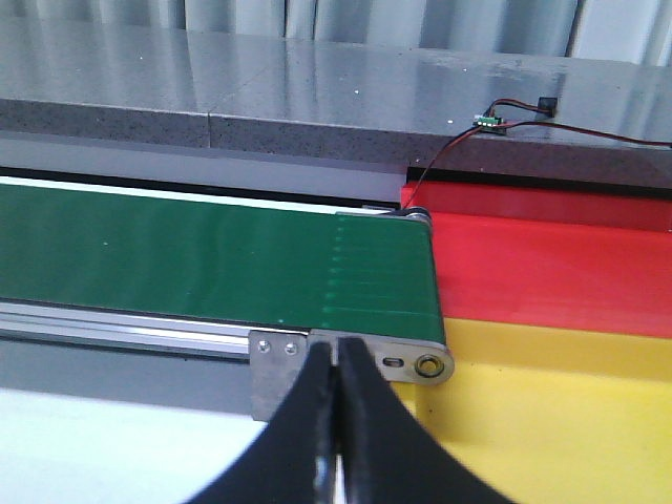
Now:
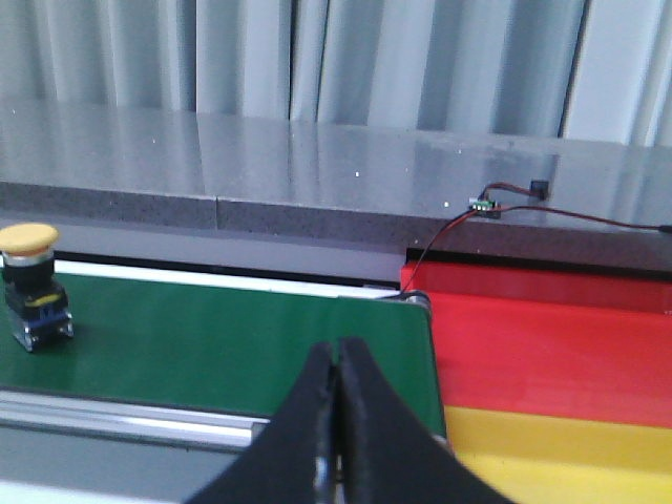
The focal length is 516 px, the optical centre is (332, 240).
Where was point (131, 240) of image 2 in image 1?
[122, 160]
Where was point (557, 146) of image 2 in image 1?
[565, 65]
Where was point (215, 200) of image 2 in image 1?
[207, 116]
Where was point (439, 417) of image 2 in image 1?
[438, 324]
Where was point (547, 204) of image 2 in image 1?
[555, 120]
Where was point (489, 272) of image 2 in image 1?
[492, 191]
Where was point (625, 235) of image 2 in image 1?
[634, 152]
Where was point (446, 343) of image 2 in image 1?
[446, 261]
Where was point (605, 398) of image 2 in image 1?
[605, 312]
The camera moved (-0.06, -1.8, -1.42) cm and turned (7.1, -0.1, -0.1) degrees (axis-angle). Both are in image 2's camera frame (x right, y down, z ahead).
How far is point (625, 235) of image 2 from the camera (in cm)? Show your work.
Match in image 1: (634, 152)
Lens distortion: small
With the camera's turn undone = (634, 152) rotated by (-7.1, 0.1, 0.1) degrees = (631, 217)
Parallax in y = 217 - 235 = -18 px
Pixels from centre = 217 - 240 = -23 px
Depth = (focal length * move down - pixels from centre * move ahead) / parallax = (516 * (-1.8) - (-23) * (-1.42)) / (-18) = (-928.8 - 32.66) / (-18) = -961.46 / (-18) = 53.4 cm
